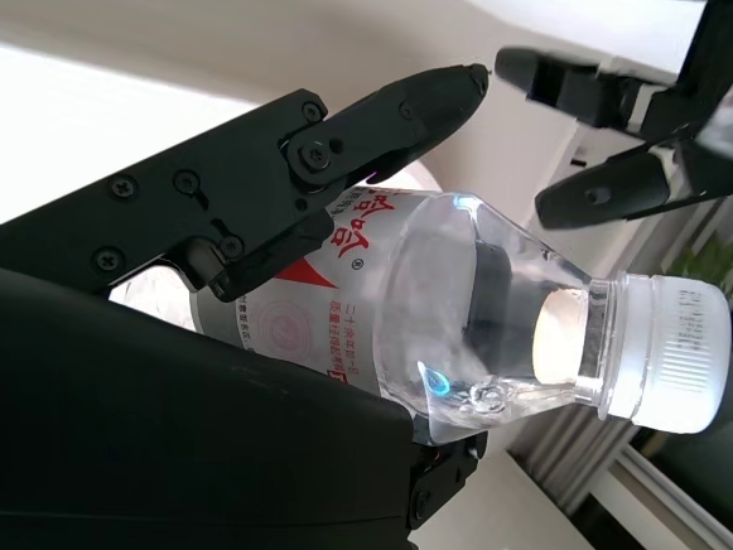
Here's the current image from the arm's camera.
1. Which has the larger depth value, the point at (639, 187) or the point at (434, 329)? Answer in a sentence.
Of the point at (639, 187) and the point at (434, 329), the camera is farther from the point at (639, 187).
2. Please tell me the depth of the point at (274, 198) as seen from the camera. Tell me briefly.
The point at (274, 198) sits 0.084 meters from the camera.
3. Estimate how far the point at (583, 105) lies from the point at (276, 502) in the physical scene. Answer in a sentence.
The segment joining the point at (276, 502) and the point at (583, 105) has a length of 0.263 meters.
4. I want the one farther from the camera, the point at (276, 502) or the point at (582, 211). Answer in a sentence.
Of the point at (276, 502) and the point at (582, 211), the more distant from the viewpoint is the point at (582, 211).
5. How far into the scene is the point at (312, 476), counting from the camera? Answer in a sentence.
The camera is separated from the point at (312, 476) by 0.071 meters.
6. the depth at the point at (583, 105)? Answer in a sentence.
The distance between the lens and the point at (583, 105) is 0.261 meters.
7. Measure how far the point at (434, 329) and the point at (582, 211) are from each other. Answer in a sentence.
Going straight from the point at (434, 329) to the point at (582, 211) covers 0.144 meters.
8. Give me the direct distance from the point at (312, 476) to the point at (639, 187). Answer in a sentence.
A straight line from the point at (312, 476) to the point at (639, 187) would be 0.184 meters long.
